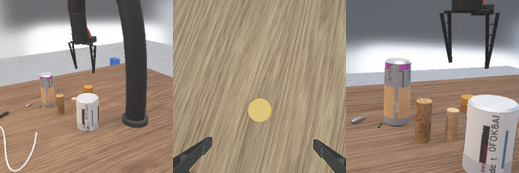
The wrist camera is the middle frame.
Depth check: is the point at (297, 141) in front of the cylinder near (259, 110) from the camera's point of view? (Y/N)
N
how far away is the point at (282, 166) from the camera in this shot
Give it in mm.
212 millimeters
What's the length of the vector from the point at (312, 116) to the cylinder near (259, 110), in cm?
12.3 centimeters
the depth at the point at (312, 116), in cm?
22.2 centimeters
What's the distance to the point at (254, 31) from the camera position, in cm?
23.7 centimeters
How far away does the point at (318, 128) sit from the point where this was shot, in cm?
22.0 centimeters
